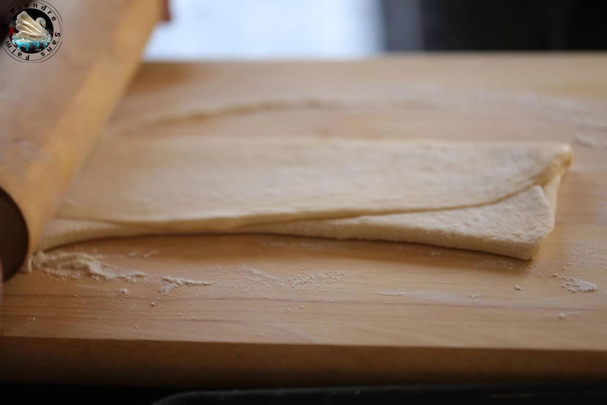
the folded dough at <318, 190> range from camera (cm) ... 44.0
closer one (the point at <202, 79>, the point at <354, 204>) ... point at <354, 204>
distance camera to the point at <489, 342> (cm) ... 37.7
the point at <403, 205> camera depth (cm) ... 42.7
